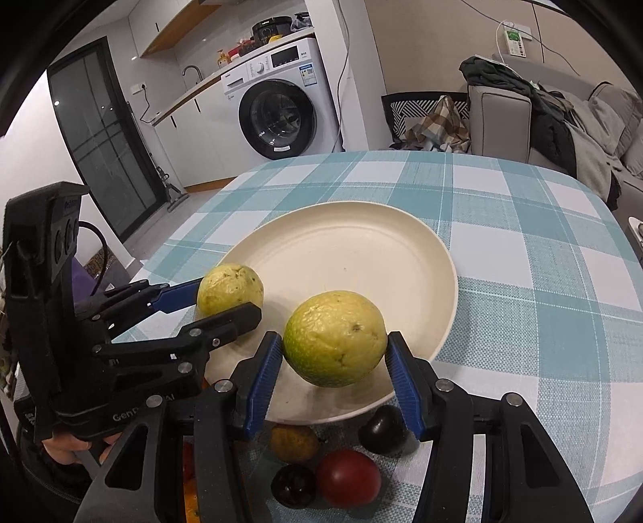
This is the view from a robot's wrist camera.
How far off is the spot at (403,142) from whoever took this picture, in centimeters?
Close to 135.8 cm.
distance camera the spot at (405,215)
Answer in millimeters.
It's roughly 195 mm from the lens.
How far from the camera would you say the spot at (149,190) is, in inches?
Maybe 67.7 in.
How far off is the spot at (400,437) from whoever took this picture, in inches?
Roughly 3.8 in from the viewpoint.
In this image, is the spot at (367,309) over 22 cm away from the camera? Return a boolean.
false
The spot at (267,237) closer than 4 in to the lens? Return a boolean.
false
